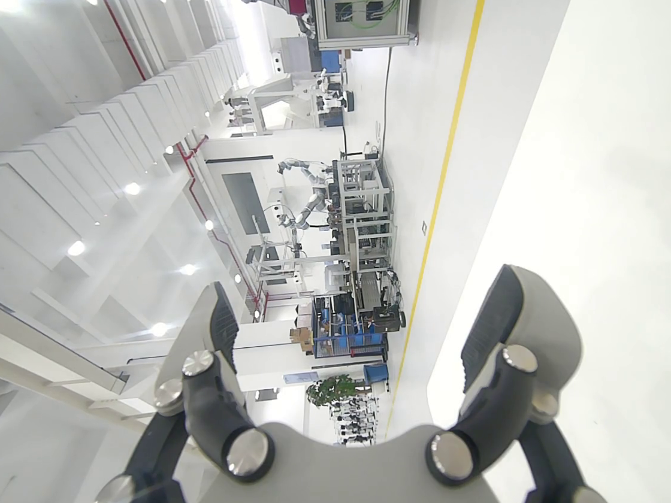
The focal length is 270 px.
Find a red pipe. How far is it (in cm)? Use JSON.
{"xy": [190, 155], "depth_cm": 565.5}
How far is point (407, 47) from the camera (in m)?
2.745
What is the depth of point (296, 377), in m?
6.207
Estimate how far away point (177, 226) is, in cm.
546.1
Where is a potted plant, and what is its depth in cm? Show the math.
Location: (332, 388)
Endpoints: (307, 398), (359, 380)
Size in pixels = sqrt((359 - 307)^2 + (398 - 380)^2) = 55 px
Actual size ≈ 128.5 cm
Distance = focal length * actual size / size in pixels = 270 * 128.5 / 55 = 630.8 cm
